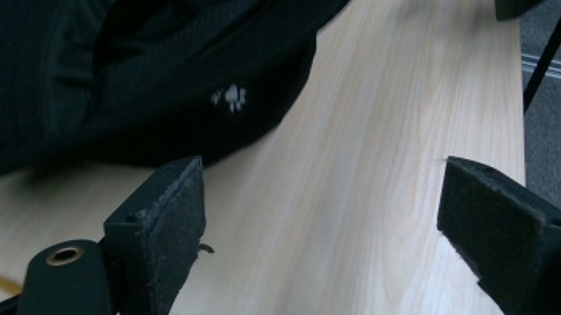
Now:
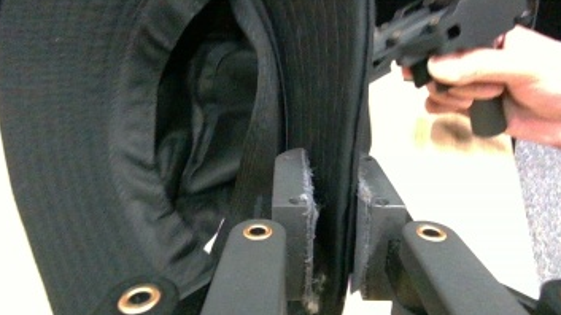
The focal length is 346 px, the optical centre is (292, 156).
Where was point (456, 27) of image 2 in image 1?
out of view
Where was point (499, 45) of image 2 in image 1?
out of view
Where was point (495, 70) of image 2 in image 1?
out of view
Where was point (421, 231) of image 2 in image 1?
on the gripper
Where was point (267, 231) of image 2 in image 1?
on the gripper
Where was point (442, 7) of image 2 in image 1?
out of view
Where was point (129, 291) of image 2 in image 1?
on the gripper
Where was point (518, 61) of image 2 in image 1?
out of view
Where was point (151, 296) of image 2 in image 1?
on the gripper
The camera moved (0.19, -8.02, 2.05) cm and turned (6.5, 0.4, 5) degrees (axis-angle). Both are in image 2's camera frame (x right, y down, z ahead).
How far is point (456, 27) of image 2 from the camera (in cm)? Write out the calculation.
Same point in image 1: out of view, so can't triangulate
Depth ≈ 19.5 cm
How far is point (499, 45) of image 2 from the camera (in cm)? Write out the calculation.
Same point in image 1: out of view, so can't triangulate
Depth ≈ 21.4 cm
